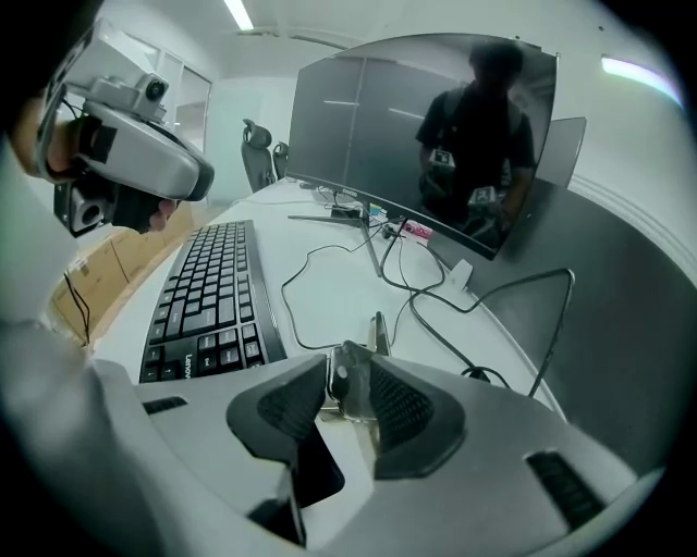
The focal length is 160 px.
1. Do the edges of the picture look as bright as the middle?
No, the corners fade to black while the middle is bright.
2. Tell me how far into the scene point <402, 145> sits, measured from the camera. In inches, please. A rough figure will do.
9 in
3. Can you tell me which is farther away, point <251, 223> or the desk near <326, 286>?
point <251, 223>
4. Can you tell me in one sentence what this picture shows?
A wide-angle view of a white office desk with a black keyboard, a dark monitor and loose cables, with gripper jaws in the foreground and another handheld device at the left.
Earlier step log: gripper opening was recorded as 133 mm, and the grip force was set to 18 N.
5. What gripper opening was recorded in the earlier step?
133 mm
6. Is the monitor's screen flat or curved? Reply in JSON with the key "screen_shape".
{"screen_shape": "curved"}
